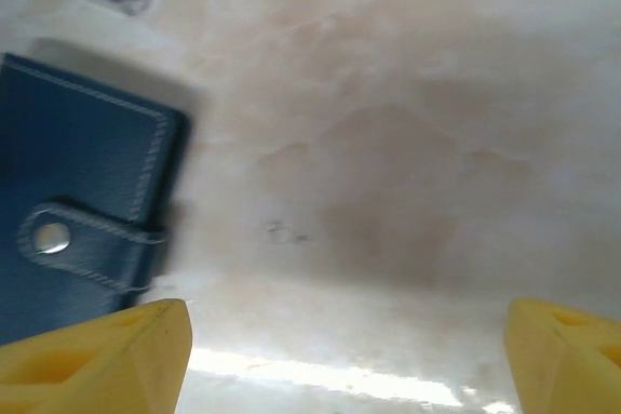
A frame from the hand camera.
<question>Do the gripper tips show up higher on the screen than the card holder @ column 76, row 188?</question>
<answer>no</answer>
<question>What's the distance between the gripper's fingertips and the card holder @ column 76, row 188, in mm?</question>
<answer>roughly 107 millimeters</answer>
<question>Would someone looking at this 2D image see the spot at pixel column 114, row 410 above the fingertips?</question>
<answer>no</answer>
